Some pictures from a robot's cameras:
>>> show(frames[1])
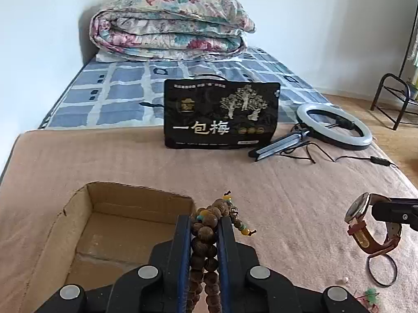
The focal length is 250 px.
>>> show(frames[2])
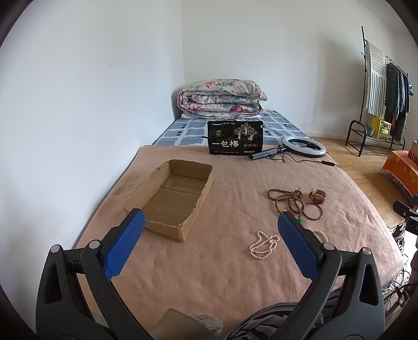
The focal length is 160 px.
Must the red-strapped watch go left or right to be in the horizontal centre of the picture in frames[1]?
left

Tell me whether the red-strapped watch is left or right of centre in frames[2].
right

